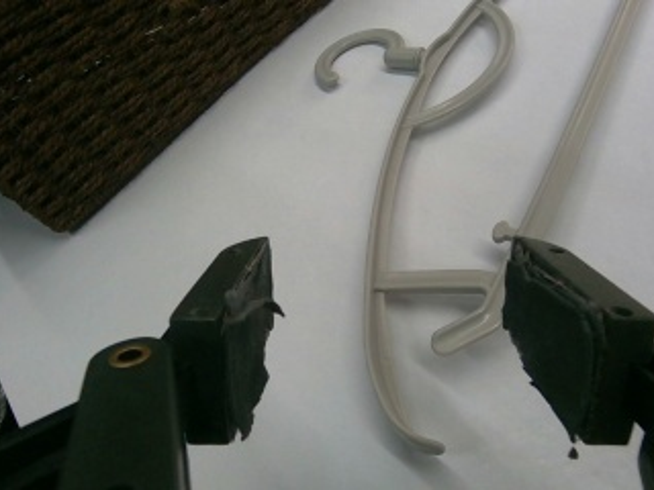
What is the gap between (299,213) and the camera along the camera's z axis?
251 mm

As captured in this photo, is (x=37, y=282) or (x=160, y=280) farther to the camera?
(x=37, y=282)

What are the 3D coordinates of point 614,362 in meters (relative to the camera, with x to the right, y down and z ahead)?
(0.046, 0.019, 0.068)

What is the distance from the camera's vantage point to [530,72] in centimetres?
24.9

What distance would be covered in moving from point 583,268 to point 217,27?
301mm

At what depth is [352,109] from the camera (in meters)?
0.28

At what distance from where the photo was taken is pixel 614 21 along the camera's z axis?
0.799ft

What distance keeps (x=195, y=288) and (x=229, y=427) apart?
0.03 metres

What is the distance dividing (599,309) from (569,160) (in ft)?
0.52

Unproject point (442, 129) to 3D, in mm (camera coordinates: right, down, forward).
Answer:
(65, -65, 247)

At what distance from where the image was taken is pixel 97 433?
0.06 meters

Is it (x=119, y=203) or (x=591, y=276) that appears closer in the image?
(x=591, y=276)

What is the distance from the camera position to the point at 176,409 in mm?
60

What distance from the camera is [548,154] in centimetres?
21.6

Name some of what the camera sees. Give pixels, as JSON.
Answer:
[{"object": "table hanger", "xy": [379, 286]}]

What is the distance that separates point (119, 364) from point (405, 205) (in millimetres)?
181

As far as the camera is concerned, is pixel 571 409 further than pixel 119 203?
No

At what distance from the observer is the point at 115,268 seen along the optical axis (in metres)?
0.28
